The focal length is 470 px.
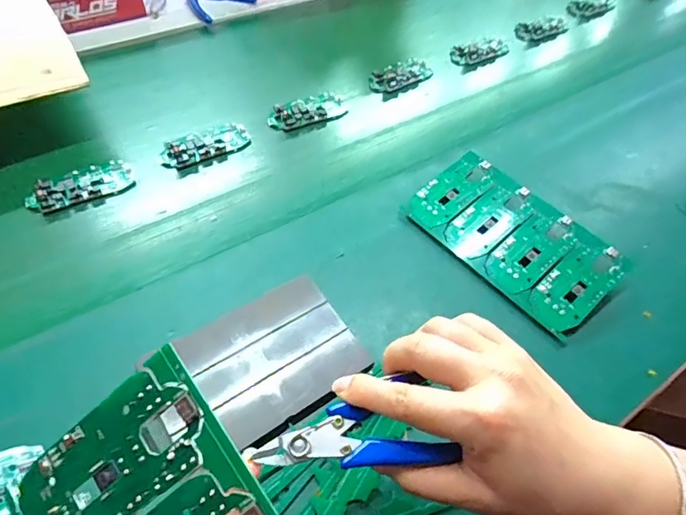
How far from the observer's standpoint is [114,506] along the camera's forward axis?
0.639 ft

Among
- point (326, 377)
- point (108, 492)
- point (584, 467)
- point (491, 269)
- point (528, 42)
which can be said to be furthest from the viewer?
point (528, 42)

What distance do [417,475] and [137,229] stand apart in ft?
1.119

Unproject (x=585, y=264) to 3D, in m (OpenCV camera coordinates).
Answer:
(0.220, 0.006, 0.428)

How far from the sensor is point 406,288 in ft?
1.371

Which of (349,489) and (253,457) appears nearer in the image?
(253,457)

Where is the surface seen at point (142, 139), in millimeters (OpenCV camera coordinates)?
(-222, -130, 524)

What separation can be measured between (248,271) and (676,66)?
31.79 inches

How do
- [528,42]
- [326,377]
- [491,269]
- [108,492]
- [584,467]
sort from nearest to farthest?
1. [108,492]
2. [584,467]
3. [326,377]
4. [491,269]
5. [528,42]

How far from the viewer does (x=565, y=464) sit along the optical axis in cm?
21.4

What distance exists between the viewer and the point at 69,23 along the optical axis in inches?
24.94

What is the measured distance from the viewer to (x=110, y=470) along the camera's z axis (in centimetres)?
19.7

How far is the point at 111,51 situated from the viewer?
2.223 ft

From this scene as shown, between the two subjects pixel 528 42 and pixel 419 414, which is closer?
pixel 419 414

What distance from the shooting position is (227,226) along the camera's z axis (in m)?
0.456

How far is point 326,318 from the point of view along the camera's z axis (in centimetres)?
38.2

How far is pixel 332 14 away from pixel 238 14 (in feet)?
0.549

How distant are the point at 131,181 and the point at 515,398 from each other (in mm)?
421

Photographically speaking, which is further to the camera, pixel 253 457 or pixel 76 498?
pixel 253 457

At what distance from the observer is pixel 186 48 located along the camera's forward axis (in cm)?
69.5

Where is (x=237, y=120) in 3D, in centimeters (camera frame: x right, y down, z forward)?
(-12.3, -16.1, 55.5)

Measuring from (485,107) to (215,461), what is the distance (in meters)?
0.555

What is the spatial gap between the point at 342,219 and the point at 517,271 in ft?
0.555
